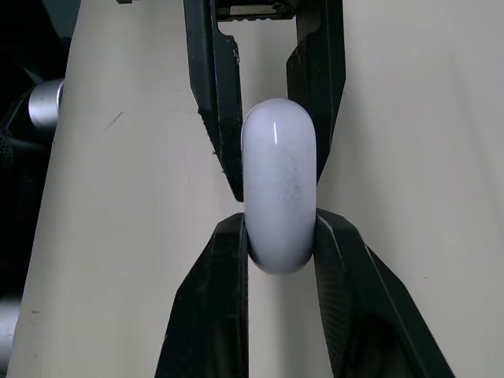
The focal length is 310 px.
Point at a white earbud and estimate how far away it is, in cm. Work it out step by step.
Position in the image: (279, 146)
Edges: (276, 99), (284, 271)
Apparent size = √((284 − 276)² + (271 − 99)²) = 172 px
Real size ≈ 4.6 cm
Distance from the camera = focal length × real size / apparent size = 310 × 4.6 / 172 = 8.3 cm
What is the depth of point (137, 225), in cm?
19.4
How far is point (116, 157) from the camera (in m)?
0.208
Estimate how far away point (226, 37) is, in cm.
9.2
